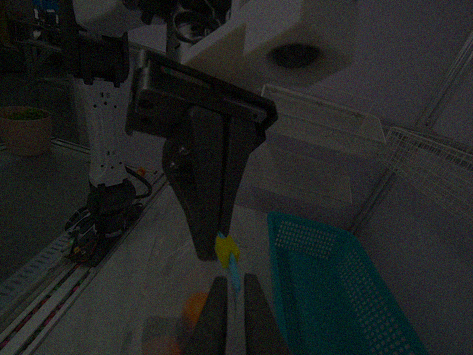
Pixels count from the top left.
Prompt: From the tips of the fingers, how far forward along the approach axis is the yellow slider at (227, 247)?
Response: 1.2 cm

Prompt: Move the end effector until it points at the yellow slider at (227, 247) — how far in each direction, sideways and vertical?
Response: 0.2 cm left; 1.0 cm up

